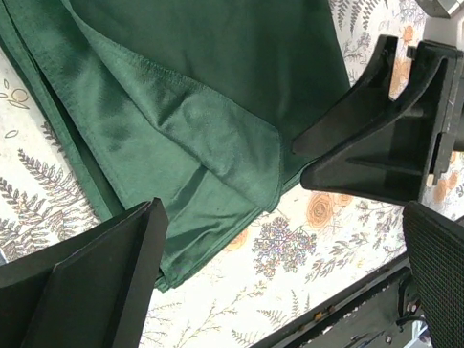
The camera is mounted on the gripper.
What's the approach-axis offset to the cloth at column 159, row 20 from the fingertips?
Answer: 15.7cm
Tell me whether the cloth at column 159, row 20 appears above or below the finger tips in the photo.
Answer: Above
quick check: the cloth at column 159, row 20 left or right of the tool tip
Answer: Left
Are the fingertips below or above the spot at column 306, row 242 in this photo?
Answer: Above
